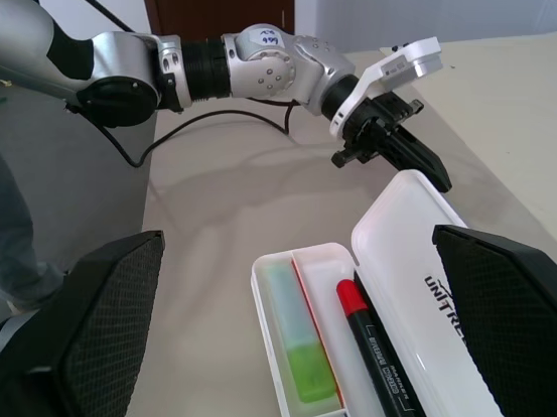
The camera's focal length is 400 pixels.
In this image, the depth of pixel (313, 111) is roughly 39.7 cm.
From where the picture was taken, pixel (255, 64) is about 35.2 cm away.
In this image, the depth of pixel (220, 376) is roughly 28.2 cm.
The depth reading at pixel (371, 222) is 34.6 cm.
